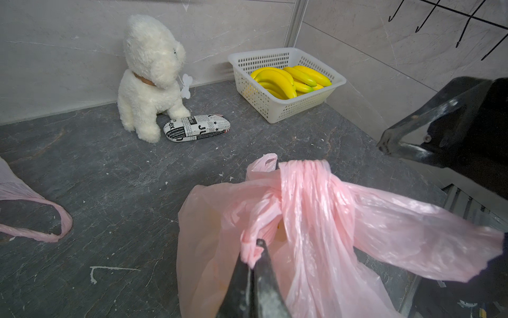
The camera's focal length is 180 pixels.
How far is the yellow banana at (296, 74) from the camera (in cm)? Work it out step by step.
Physical size ≈ 12.4 cm
Edge pixels: (283, 68), (316, 83)
Apparent size = √((316 - 283)² + (83 - 68)²) = 36 px
Depth = focal length × physical size / apparent size = 180 × 12.4 / 36 = 62.0 cm
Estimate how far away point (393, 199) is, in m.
0.107
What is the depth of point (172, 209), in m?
0.335
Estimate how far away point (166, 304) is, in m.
0.252
